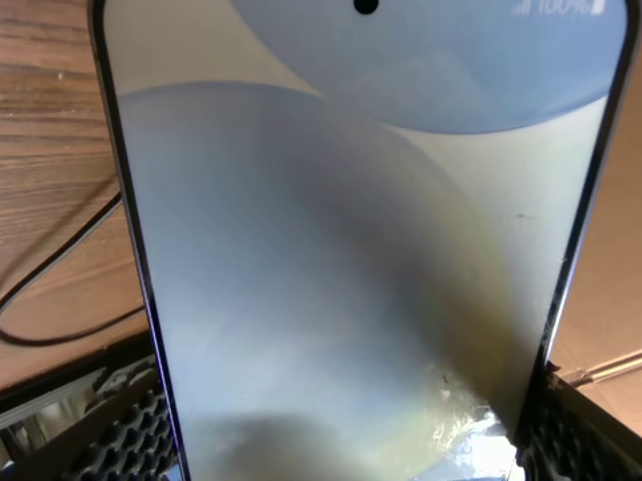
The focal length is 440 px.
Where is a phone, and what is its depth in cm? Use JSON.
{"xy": [360, 139], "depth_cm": 6.5}
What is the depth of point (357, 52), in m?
0.060
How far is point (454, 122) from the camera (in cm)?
6.4
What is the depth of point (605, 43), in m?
0.058
